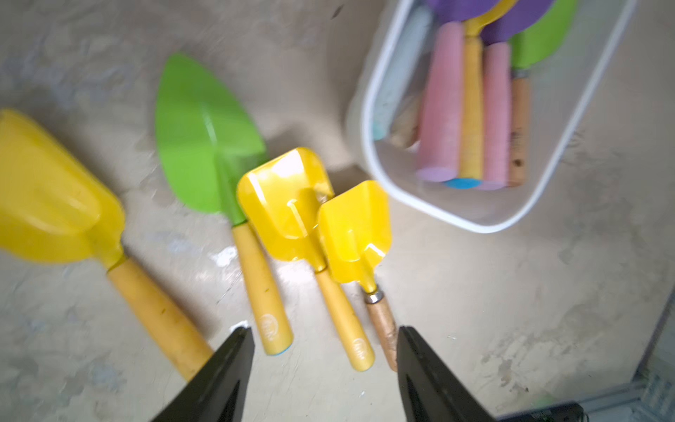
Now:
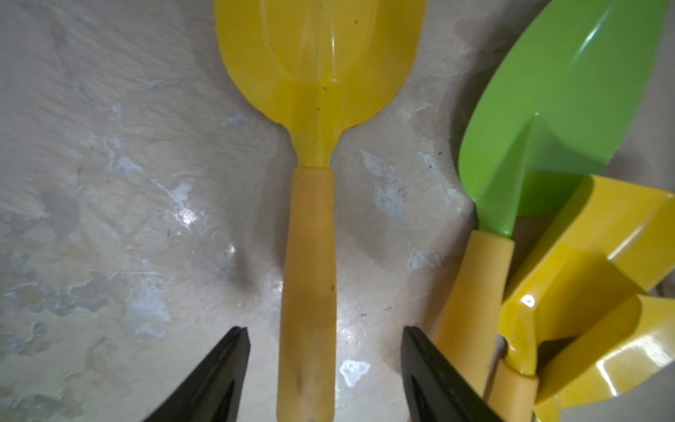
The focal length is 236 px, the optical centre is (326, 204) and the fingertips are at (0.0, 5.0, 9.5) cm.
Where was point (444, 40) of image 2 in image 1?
[134, 159]
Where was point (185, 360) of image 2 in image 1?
[147, 384]
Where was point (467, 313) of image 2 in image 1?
[245, 272]
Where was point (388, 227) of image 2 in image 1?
[190, 256]
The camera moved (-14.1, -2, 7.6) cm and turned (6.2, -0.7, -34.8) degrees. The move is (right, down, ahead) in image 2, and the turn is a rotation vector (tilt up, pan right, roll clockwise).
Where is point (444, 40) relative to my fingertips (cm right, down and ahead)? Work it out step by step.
Same point in image 1: (134, 159)
Lens distortion: small
Corrected for the turn = (134, 159) rotated by (-6.2, 0.7, 34.8) degrees = (195, 88)
Parallax in x = 195 − 444 = -249 px
Pixels from centre = 195 − 326 = -131 px
Depth = (focal length × move right − pixels from centre × move ahead) ÷ parallax = (236 × (-14.1) − (-131) × 7.6) ÷ (-249) = (-3327.6 − (-995.6)) ÷ (-249) = -2332 ÷ (-249) = 9.4 cm
Right of the camera ≈ 4.7 cm
Down from the camera ≈ -6.1 cm
Offset = (right, down, depth) − fingertips = (4.7, -6.1, 9.4) − (0.0, 5.0, 9.5) = (4.7, -11.1, -0.1) cm
Would the fingertips close on that exact spot? no
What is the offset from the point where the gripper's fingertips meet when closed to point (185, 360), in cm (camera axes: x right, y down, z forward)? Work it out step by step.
Same point in image 1: (147, 384)
Lens distortion: small, but non-square pixels can throw off triangulation
Estimated depth ≈ 11.4 cm
Right of the camera ≈ -6.8 cm
Down from the camera ≈ 7.1 cm
Offset = (right, down, depth) − fingertips = (-6.8, 7.1, 11.4) − (0.0, 5.0, 9.5) = (-6.8, 2.1, 1.9) cm
Would the fingertips close on that exact spot? no
